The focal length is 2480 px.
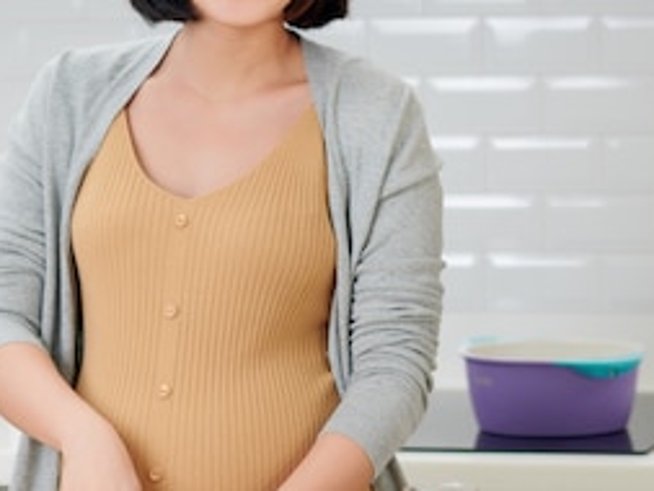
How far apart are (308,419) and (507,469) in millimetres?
635

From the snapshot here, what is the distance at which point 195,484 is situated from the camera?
2.47 m

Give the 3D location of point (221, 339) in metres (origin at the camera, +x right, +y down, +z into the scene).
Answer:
(-0.11, 0.09, 2.48)

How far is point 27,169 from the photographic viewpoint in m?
2.53

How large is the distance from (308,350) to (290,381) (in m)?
0.04

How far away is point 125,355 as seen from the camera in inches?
98.2

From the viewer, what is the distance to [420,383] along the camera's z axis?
243 cm

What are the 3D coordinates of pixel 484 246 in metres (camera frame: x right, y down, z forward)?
(0.24, 0.00, 3.73)

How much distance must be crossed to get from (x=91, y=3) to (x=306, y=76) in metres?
1.32

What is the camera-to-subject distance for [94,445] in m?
2.33

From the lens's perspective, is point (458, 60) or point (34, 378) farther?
point (458, 60)

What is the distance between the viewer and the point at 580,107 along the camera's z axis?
368 cm

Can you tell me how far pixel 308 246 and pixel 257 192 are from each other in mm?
76

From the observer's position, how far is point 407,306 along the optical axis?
243 cm

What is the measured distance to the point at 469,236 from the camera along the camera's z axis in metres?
3.73

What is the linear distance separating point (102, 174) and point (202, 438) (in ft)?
0.94

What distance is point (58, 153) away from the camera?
253 centimetres

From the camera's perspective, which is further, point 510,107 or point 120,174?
point 510,107

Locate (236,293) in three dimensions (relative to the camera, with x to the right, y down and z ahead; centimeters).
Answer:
(-9, 5, 247)

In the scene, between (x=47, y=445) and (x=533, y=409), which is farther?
(x=533, y=409)

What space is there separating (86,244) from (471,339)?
1.05 metres
